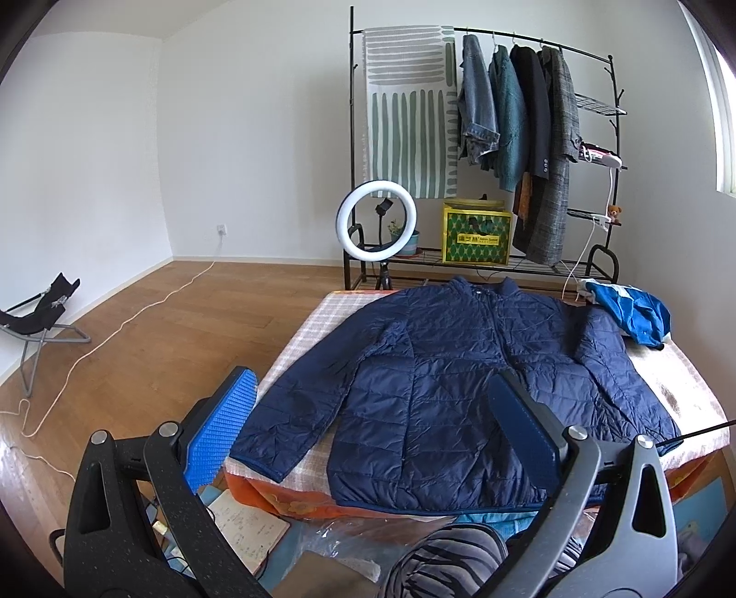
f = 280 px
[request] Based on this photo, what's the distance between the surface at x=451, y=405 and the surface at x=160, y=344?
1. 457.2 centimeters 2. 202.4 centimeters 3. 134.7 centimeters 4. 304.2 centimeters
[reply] 3
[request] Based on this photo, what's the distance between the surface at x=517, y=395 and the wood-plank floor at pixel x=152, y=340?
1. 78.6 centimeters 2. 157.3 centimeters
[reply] 2
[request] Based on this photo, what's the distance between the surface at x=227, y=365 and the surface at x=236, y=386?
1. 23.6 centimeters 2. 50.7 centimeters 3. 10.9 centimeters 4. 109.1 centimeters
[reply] 4
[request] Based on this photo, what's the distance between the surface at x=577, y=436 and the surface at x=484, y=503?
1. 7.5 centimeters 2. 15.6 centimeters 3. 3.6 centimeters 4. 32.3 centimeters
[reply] 4
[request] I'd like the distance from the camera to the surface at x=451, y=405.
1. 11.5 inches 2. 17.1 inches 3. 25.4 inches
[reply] 2
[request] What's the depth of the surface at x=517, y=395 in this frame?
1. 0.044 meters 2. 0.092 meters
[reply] 2
